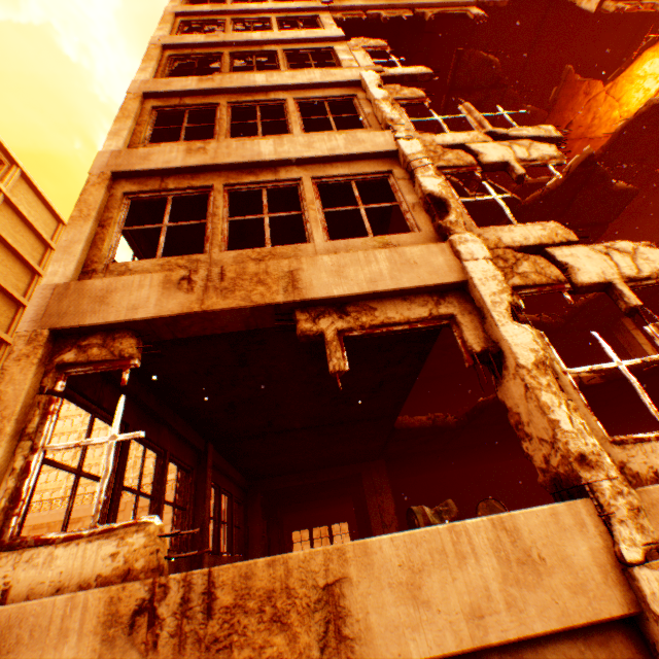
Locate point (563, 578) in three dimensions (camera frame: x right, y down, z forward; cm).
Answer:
(162, 172, 229)

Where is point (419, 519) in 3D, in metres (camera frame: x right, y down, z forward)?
(1.58, 3.33, 5.78)

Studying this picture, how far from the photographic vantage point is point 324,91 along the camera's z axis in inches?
283

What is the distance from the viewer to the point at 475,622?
2.15m

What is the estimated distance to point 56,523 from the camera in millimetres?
41188

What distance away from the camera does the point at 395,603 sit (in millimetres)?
2203

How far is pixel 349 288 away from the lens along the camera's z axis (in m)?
3.79

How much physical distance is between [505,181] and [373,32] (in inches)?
395

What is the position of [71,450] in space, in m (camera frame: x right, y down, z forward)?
(-43.20, 20.26, 55.19)

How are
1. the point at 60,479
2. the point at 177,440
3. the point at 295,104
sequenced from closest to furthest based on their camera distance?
the point at 177,440, the point at 295,104, the point at 60,479

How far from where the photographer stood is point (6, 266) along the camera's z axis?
22.1m

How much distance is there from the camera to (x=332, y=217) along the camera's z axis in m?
6.77

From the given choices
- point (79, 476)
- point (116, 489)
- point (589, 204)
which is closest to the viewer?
point (79, 476)

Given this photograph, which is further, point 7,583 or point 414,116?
point 414,116

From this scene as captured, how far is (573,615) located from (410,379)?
14.9ft

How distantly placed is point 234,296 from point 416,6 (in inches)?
520

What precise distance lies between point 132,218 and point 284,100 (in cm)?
405

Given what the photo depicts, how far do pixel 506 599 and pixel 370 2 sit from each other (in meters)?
15.3

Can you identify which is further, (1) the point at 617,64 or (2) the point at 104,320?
(1) the point at 617,64

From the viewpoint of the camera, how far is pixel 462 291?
395cm

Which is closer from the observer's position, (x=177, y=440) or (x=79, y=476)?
(x=79, y=476)

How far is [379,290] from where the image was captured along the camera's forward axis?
3779 mm

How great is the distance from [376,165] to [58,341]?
5.07 m
